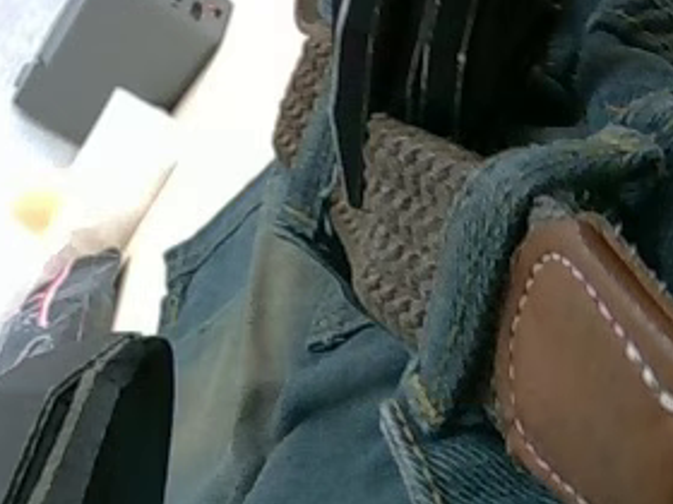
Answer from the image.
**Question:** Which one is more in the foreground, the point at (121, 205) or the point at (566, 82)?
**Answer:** the point at (566, 82)

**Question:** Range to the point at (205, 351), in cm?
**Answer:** approximately 41.2 cm

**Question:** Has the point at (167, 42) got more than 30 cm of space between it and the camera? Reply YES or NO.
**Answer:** YES

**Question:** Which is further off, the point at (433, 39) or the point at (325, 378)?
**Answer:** the point at (325, 378)

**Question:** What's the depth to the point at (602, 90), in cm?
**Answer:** approximately 16.7 cm

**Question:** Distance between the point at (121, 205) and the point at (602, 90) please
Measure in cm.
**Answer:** approximately 57.1 cm

